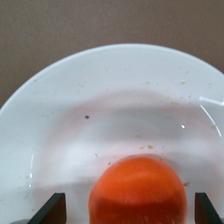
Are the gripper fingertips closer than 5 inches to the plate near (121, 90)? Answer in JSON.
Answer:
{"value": true}
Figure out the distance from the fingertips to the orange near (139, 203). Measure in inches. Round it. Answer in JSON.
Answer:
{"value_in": 1}
